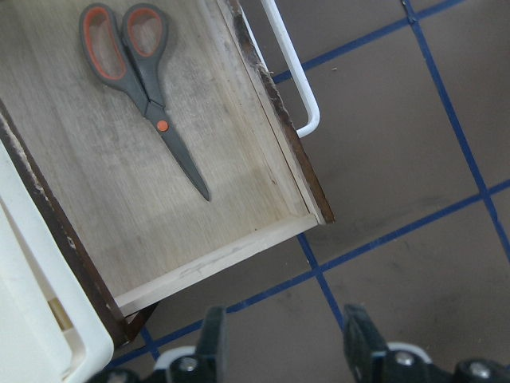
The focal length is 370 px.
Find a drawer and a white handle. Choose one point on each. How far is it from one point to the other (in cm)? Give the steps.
Drawer: at (139, 237), depth: about 34.5 cm
White handle: at (291, 57), depth: about 33.0 cm
Offset across the image: about 21.4 cm
Depth offset = 34.5 - 33.0 = 1.5 cm
Straight-line distance = sqrt(offset across the image^2 + depth offset^2) = sqrt(21.4^2 + 1.5^2) = 21.5 cm
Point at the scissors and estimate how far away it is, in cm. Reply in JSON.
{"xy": [124, 60], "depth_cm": 33.0}
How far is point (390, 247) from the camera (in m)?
0.480
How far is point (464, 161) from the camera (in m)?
0.472
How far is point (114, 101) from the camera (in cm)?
34.0
